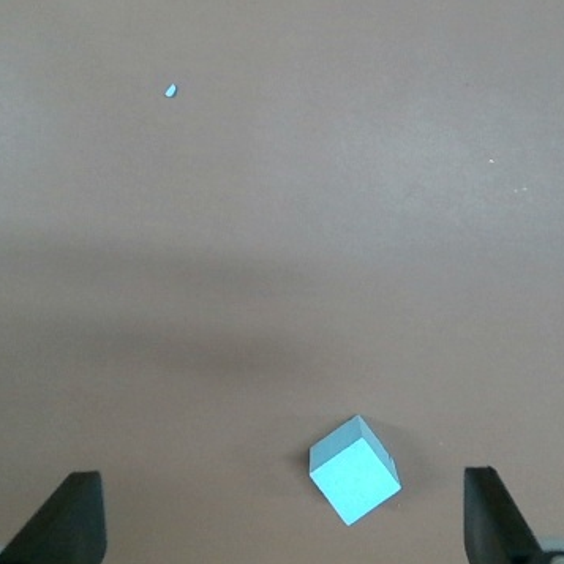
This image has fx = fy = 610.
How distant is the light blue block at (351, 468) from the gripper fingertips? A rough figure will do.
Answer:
39 centimetres
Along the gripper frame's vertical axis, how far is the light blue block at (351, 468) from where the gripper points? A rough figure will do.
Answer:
17 centimetres down
